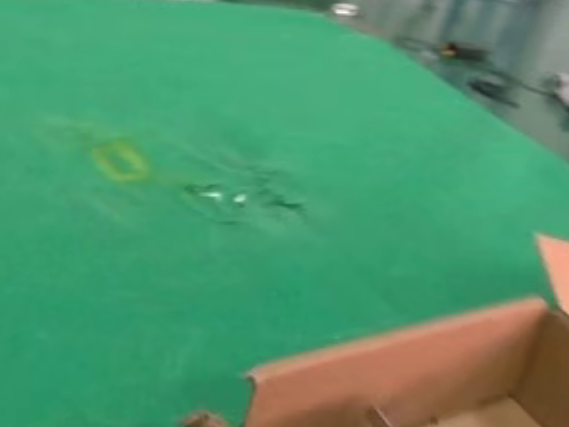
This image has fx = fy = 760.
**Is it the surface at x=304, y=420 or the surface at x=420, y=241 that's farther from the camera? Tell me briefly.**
The surface at x=420, y=241 is the more distant one.

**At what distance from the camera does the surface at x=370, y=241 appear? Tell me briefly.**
Roughly 18.7 inches.

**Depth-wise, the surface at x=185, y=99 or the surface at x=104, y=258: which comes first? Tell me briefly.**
Looks like the surface at x=104, y=258.

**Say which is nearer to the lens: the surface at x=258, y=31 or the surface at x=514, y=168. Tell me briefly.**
The surface at x=514, y=168, it seems.

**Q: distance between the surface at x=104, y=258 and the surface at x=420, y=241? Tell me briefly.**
It's about 8.4 inches.

